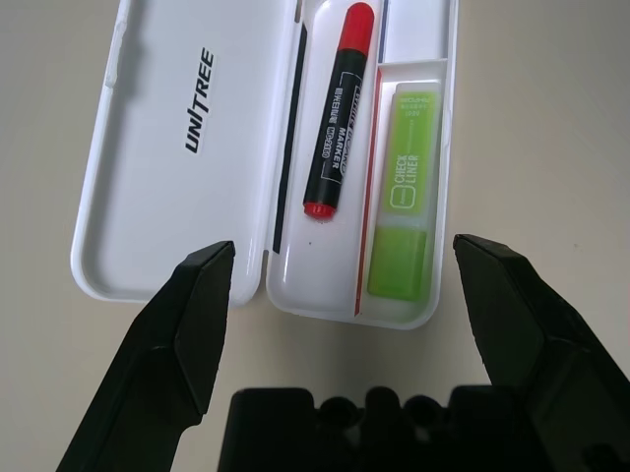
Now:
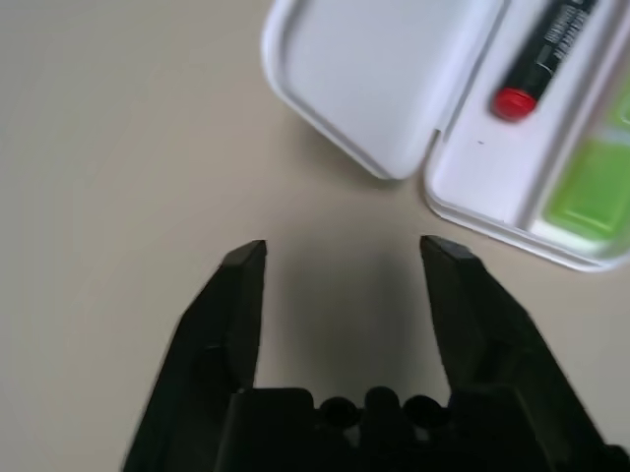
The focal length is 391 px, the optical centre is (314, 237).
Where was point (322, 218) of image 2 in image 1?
hidden
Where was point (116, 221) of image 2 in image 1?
[43, 396]
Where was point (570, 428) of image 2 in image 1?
on the gripper
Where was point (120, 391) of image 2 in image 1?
out of view
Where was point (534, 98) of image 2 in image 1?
[330, 205]
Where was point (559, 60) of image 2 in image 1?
[338, 169]
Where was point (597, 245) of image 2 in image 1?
[409, 307]
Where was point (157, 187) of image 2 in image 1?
[69, 355]
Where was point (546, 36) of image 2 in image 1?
[323, 155]
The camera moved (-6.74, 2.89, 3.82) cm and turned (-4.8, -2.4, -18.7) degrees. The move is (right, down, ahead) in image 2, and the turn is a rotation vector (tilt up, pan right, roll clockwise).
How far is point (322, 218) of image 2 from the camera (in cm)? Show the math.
In image 1: hidden, so can't triangulate
Depth ≈ 18.1 cm
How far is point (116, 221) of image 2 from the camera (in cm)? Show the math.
In image 1: (43, 396)
Lens distortion: small
With the camera's turn undone = (43, 396) rotated by (4.8, 2.4, 18.7) degrees = (42, 269)
Disparity in x = 42 - 116 = -74 px
Pixels from centre = 42 - 314 = -272 px
Depth = (focal length × move right - pixels from centre × move ahead) / disparity = (391 × (-6.74) - (-272) × 3.82) / (-74) = (-2635.34 - (-1039.04)) / (-74) = -1596.3 / (-74) = 21.6 cm
